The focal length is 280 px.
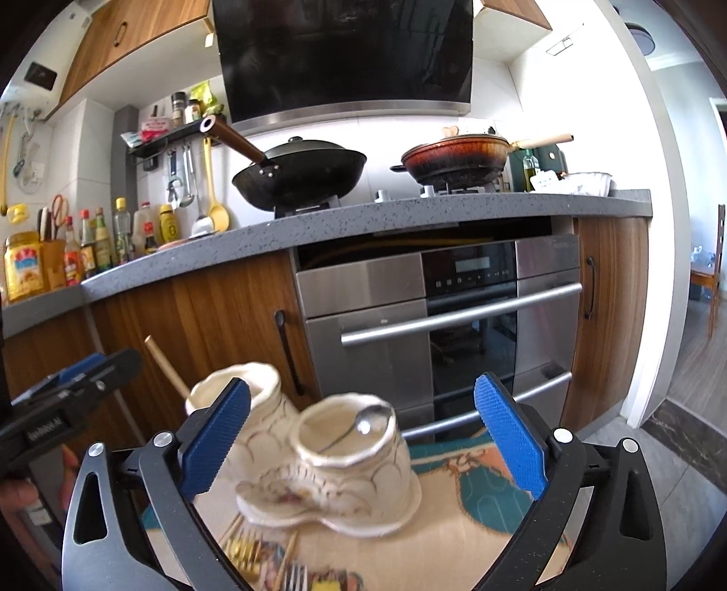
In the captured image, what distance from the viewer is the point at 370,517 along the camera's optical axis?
170 millimetres

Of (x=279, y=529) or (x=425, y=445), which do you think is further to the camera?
(x=425, y=445)

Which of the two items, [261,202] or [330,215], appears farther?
[261,202]

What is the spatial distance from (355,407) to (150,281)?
0.39 m

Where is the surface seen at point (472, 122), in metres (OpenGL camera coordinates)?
(0.446, 0.732, -0.920)

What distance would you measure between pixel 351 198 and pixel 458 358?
68.4 cm

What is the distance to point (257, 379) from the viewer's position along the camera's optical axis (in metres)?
0.21

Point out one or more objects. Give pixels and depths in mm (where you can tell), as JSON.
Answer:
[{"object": "chopstick", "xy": [166, 368]}, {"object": "metal spoon", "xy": [364, 428], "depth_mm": 197}, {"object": "steel oven", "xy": [455, 328]}]

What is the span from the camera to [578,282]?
49.6 cm

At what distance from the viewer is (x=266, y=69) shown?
2.116ft

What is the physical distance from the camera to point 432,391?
1.644 ft

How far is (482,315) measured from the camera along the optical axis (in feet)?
1.40

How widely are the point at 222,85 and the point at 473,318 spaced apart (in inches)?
43.66

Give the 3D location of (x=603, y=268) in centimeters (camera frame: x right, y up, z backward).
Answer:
(59.8, 7.9, -50.4)

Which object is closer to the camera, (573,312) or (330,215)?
(330,215)

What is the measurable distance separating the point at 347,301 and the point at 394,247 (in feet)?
0.47

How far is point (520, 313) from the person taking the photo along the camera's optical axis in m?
0.49

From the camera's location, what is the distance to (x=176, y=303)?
0.40 m
